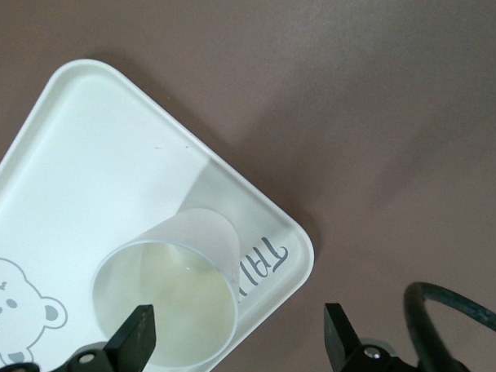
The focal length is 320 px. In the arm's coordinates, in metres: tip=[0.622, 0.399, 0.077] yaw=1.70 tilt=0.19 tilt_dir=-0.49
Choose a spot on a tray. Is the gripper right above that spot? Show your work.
Tray: pixel (95, 155)
Going straight down, the gripper lands at: (238, 311)
Gap right in the picture: about -0.113 m
Gap up in the picture: about 0.071 m
Picture right, in the arm's axes = (cos(yaw), sin(yaw)) = (cos(1.70), sin(1.70)) = (-0.129, 0.992)
Picture up, in the arm's axes = (-sin(yaw), cos(yaw)) = (-0.992, -0.129)
Move = gap right * picture right + gap up * picture up = -0.113 * (-0.129, 0.992) + 0.071 * (-0.992, -0.129) = (-0.056, -0.121) m
Goal = tip + move = (0.622, 0.399) + (-0.056, -0.121) = (0.566, 0.278) m
Distance to move = sqrt((-0.056)^2 + (-0.121)^2) = 0.133 m
Lined up (within 0.02 m)? 0.133 >= 0.02, so no
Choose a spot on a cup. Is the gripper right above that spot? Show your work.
Cup: pixel (169, 305)
Going straight down, the gripper lands at: (238, 311)
Gap right in the picture: about -0.051 m
Gap up in the picture: about -0.020 m
Picture right, in the arm's axes = (cos(yaw), sin(yaw)) = (cos(1.70), sin(1.70)) = (-0.129, 0.992)
Picture up, in the arm's axes = (-sin(yaw), cos(yaw)) = (-0.992, -0.129)
Move = gap right * picture right + gap up * picture up = -0.051 * (-0.129, 0.992) + (-0.020) * (-0.992, -0.129) = (0.026, -0.048) m
Goal = tip + move = (0.622, 0.399) + (0.026, -0.048) = (0.648, 0.351) m
Distance to move = sqrt(0.026^2 + (-0.048)^2) = 0.055 m
Lined up (within 0.02 m)? 0.055 >= 0.02, so no
